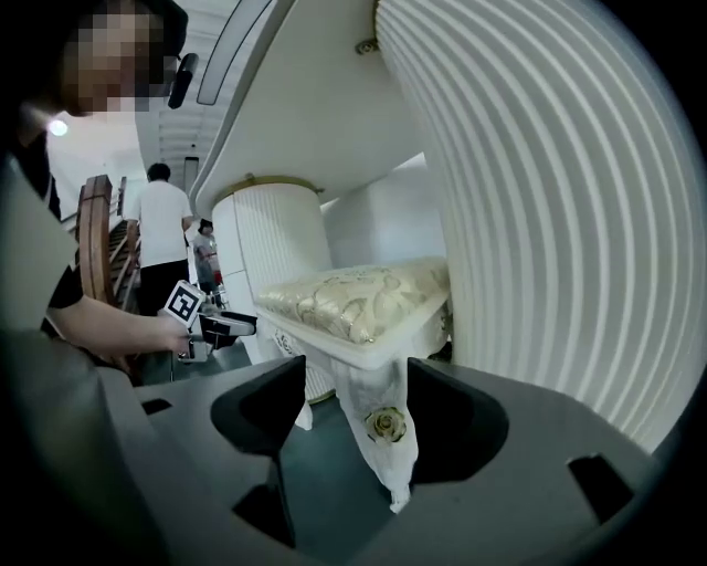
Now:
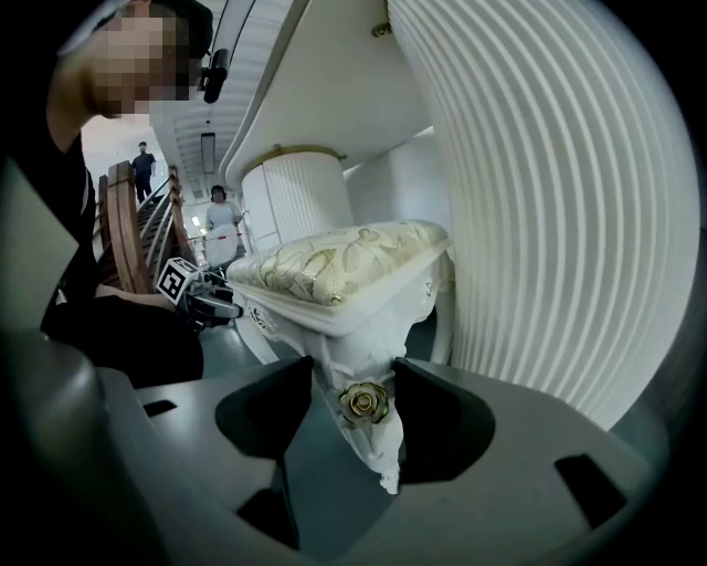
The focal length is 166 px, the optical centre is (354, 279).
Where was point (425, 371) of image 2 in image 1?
on the gripper
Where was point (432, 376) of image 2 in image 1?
on the gripper
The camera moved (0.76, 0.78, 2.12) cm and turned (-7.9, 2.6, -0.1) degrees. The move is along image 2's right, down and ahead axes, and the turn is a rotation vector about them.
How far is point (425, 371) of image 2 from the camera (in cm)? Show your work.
Match in image 1: it moves with the camera, so can't triangulate
Depth ≈ 6.9 cm
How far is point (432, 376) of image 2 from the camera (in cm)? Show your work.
Match in image 1: it moves with the camera, so can't triangulate
Depth ≈ 6.4 cm
